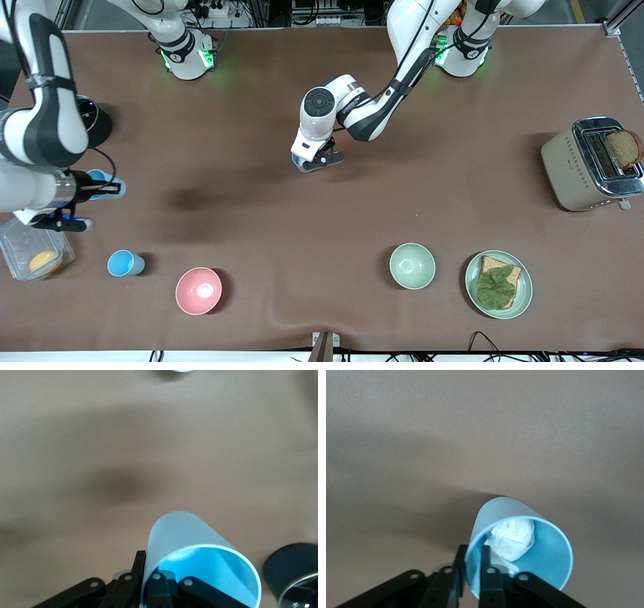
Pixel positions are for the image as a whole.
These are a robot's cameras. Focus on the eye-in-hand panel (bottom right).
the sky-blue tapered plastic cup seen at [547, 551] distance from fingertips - 6.4 cm
